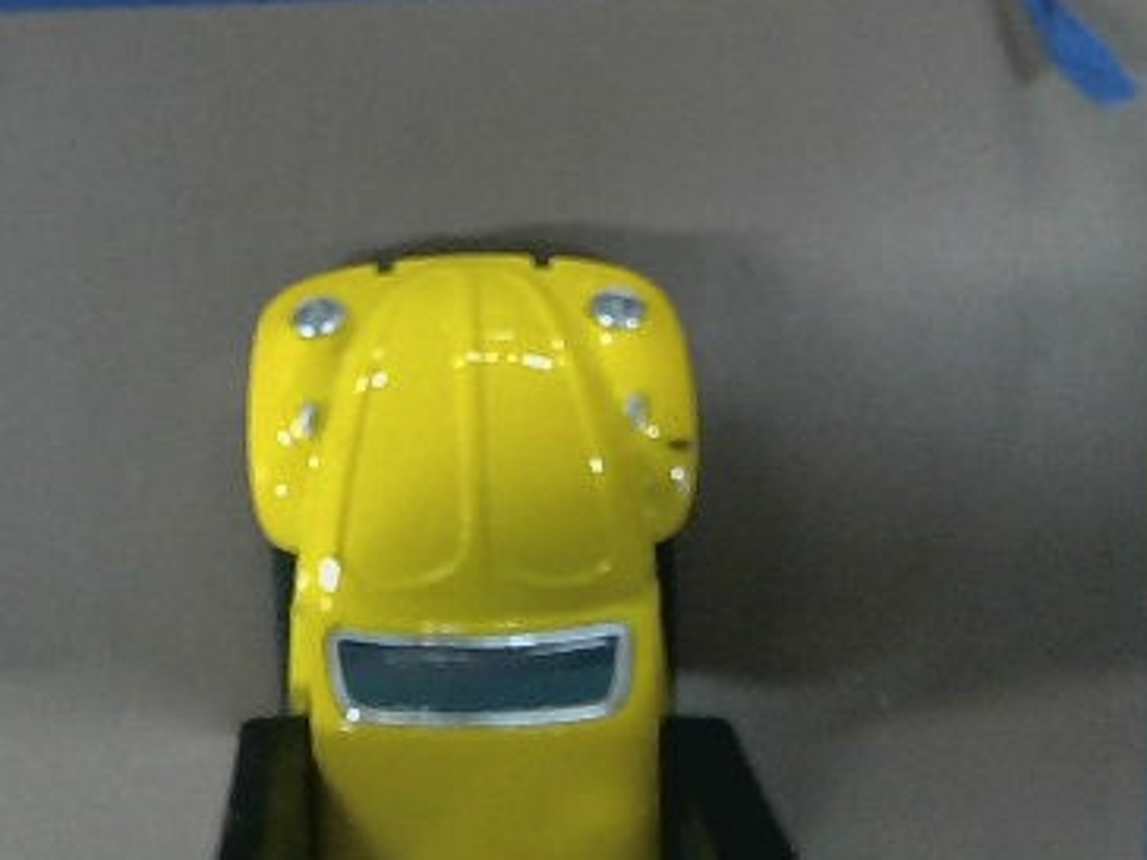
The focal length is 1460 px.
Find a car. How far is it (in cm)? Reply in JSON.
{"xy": [474, 436], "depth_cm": 15.4}
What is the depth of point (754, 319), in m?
0.175
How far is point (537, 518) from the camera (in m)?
0.153
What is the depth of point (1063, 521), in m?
0.177
